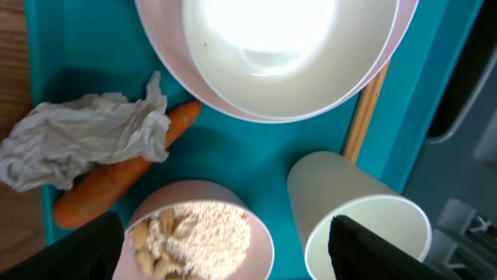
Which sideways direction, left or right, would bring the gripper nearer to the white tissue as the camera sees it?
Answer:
left
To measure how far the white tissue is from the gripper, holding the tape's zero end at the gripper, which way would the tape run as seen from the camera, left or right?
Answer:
left
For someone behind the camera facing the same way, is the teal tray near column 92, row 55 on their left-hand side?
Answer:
yes
